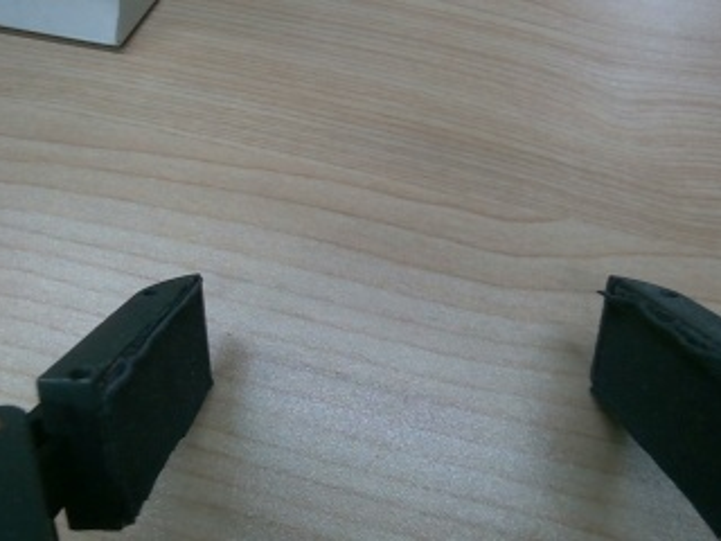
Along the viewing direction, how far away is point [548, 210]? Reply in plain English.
Around 121 mm.
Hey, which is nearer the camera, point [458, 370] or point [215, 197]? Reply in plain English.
That would be point [458, 370].
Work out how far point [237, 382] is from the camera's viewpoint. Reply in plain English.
Depth: 101 mm.
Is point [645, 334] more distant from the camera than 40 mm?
yes
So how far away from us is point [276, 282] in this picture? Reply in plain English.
Maybe 112 mm.
